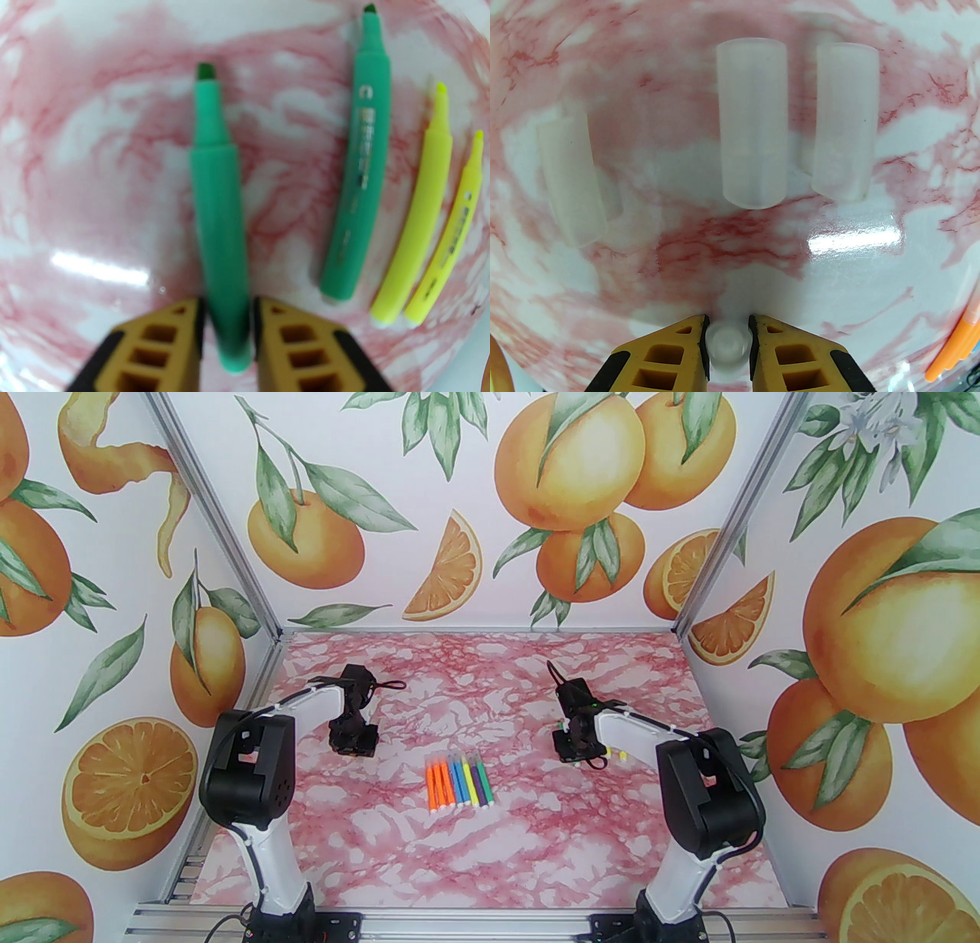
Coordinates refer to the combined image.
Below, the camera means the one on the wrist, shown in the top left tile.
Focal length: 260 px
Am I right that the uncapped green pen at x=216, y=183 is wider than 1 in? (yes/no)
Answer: No
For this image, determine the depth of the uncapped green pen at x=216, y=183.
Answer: I'd estimate 7.1 cm.
